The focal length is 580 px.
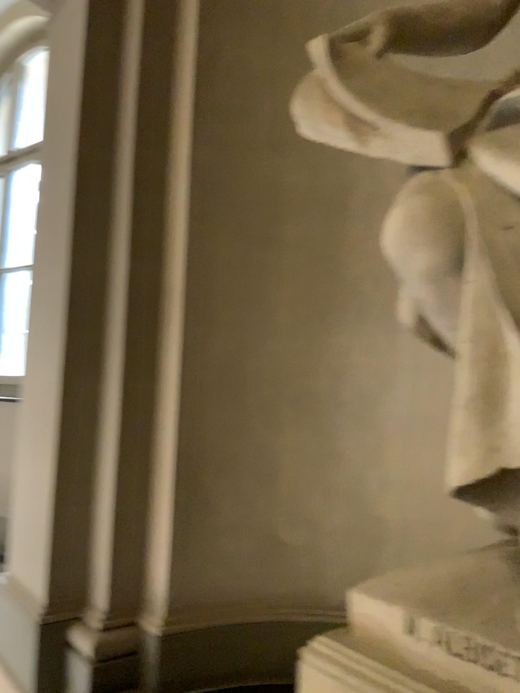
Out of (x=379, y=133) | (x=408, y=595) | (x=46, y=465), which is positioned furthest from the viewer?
(x=46, y=465)

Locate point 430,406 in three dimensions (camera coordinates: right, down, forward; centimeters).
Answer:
(70, 25, 240)

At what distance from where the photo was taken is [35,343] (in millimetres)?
2506

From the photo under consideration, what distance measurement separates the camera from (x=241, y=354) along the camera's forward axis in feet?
8.22

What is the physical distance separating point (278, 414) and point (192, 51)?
1603 millimetres

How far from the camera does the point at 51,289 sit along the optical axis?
8.17ft

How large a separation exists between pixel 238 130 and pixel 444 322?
1.66 meters

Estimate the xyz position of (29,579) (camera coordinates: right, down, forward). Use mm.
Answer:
(-966, 981, 2418)

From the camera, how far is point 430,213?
1237 mm

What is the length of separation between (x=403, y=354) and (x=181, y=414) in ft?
3.17

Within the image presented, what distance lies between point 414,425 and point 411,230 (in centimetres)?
134

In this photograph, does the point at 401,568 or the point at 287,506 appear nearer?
the point at 401,568

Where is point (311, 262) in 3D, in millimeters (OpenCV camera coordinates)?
(224, -365, 2580)

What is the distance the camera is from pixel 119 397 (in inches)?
94.3

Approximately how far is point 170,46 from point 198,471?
1828 millimetres

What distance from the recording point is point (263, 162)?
2588 millimetres

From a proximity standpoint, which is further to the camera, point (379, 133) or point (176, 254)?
point (176, 254)

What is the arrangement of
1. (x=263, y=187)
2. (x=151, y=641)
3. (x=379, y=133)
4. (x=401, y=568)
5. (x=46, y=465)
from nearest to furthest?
1. (x=379, y=133)
2. (x=401, y=568)
3. (x=151, y=641)
4. (x=46, y=465)
5. (x=263, y=187)

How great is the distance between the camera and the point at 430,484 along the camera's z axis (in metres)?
2.38

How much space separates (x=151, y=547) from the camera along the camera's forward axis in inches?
93.6

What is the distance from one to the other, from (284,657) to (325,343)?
1.32 meters

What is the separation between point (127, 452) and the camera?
2428mm

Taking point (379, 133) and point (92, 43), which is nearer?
point (379, 133)
